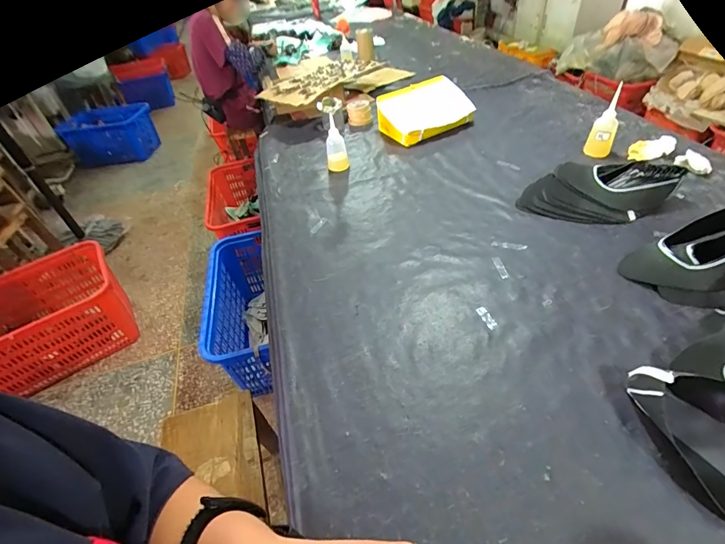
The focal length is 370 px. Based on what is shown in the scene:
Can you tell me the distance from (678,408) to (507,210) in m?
0.529

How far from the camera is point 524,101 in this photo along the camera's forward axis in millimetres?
1382

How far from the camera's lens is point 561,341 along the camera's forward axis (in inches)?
24.59

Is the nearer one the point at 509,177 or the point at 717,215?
the point at 717,215

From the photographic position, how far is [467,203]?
3.112 feet

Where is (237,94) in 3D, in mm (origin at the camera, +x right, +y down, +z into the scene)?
(-741, -1057, 2177)

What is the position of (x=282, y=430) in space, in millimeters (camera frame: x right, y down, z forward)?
(-121, 240, 556)

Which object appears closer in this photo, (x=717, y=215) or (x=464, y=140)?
(x=717, y=215)

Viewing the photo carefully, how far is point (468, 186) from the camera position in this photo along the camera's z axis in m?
1.009

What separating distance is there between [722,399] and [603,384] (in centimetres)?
13.7

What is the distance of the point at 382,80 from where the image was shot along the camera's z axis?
5.377 feet

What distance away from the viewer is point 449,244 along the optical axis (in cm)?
83.3

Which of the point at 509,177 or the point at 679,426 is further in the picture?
the point at 509,177

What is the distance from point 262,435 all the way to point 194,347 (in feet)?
2.736

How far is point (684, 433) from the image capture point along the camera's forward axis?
1.630 ft

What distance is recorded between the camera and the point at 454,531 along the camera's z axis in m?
0.442

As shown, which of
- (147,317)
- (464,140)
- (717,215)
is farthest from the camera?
(147,317)

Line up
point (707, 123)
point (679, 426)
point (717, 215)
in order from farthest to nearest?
1. point (707, 123)
2. point (717, 215)
3. point (679, 426)

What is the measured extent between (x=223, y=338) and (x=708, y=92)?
285.0cm

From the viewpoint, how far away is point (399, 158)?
1.164 meters

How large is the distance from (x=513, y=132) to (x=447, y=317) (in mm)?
799

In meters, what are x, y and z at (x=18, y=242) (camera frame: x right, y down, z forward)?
(-1.924, -0.165, 2.048)

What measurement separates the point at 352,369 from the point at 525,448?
0.279m
